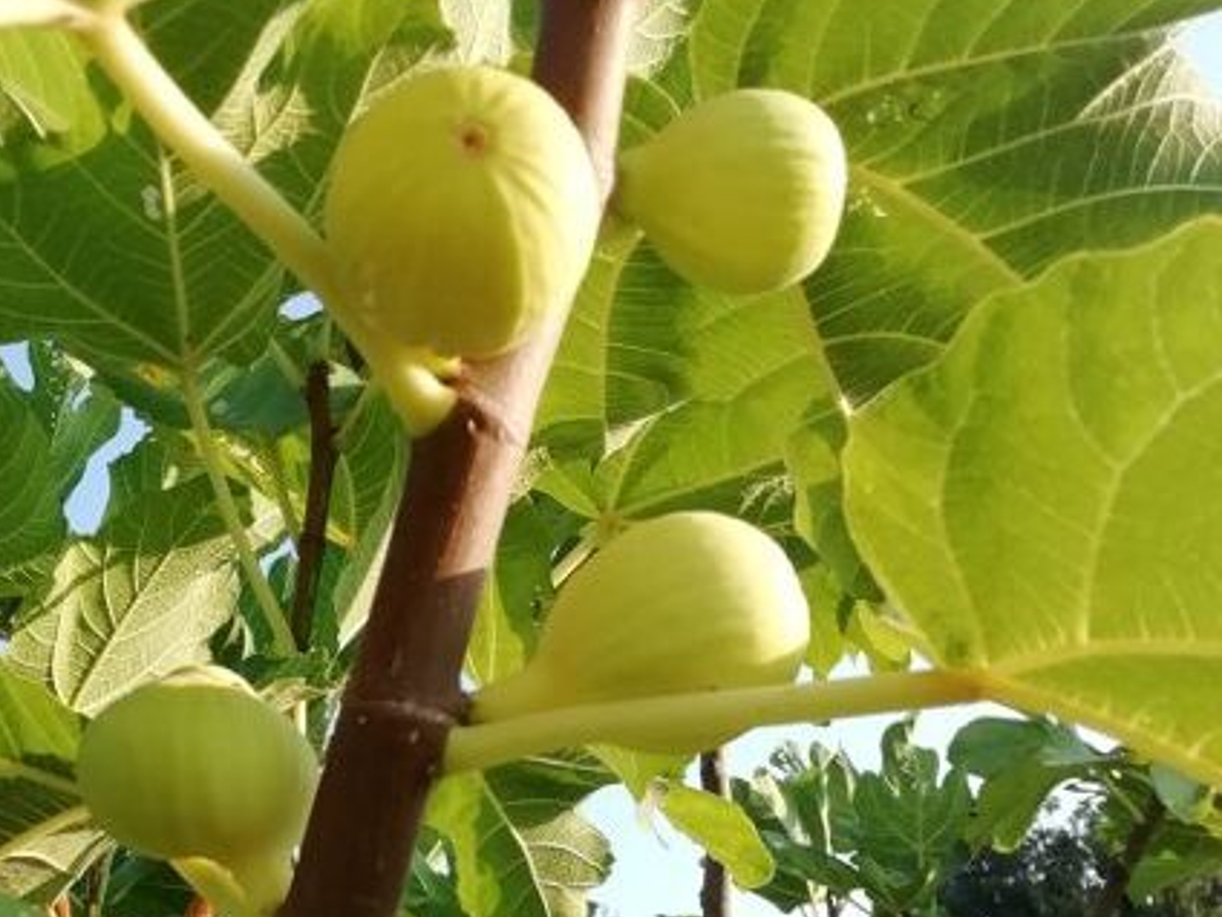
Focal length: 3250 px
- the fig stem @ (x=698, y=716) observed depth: 52.8cm.
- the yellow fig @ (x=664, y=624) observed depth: 54.0cm.
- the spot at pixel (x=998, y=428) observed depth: 51.7cm.
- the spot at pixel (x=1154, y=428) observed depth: 50.3cm.
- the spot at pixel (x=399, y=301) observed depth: 50.9cm.
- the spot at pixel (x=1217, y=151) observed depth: 69.3cm.
